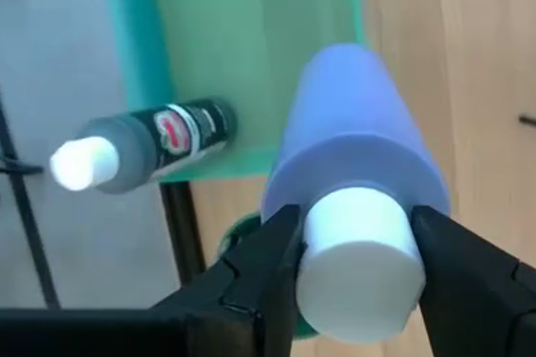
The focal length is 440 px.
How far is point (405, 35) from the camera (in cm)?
33.6
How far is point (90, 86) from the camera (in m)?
1.398
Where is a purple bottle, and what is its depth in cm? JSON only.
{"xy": [356, 171], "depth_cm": 10.6}
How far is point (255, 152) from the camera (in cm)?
38.8
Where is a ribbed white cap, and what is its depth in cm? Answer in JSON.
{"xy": [361, 265], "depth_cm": 8.7}
